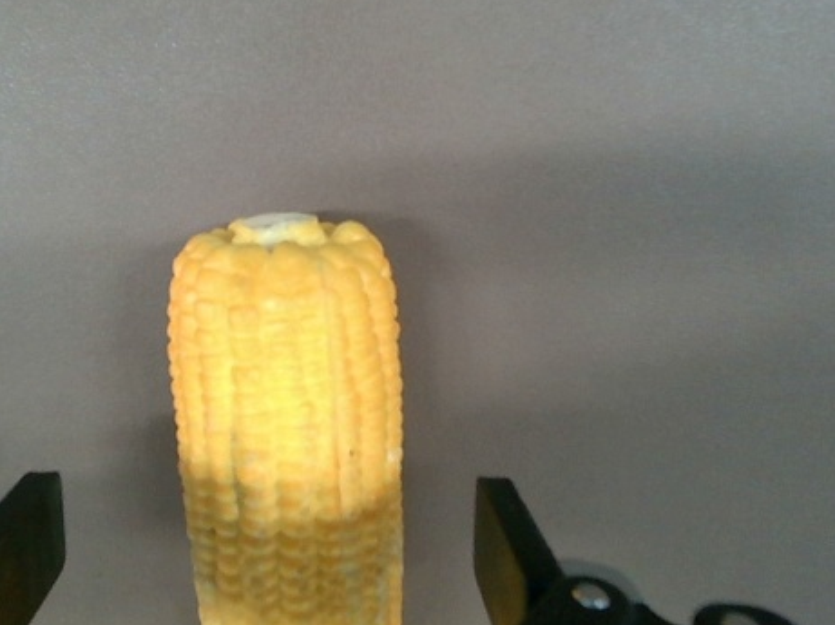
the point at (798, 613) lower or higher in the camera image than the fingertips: Lower.
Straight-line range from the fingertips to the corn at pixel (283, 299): 2.1 in.
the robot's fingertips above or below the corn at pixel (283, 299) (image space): Below.
